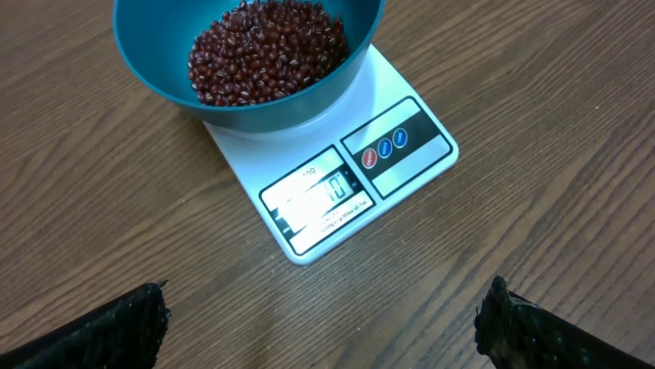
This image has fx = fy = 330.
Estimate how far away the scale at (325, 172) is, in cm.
25.6
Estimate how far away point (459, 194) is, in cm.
25.5
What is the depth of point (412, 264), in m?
0.241
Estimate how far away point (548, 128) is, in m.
0.268
